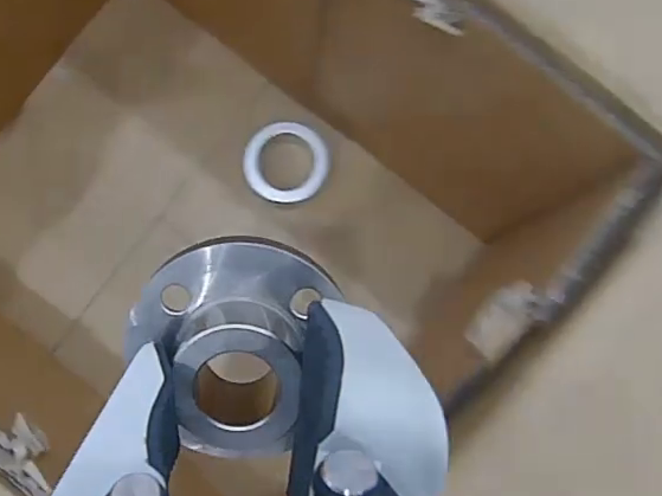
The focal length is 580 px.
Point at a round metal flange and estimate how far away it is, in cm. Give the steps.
Position in the image: (229, 301)
Edge pixels: (186, 446), (258, 240)
Size in the image = √((258 − 186)² + (446 − 240)²) = 218 px
Real size ≈ 4.9 cm
Depth = focal length × real size ÷ size in the image = 580 × 4.9 ÷ 218 = 13.0 cm
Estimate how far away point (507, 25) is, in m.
0.196
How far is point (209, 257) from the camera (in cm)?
12.8
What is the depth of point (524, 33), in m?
0.194
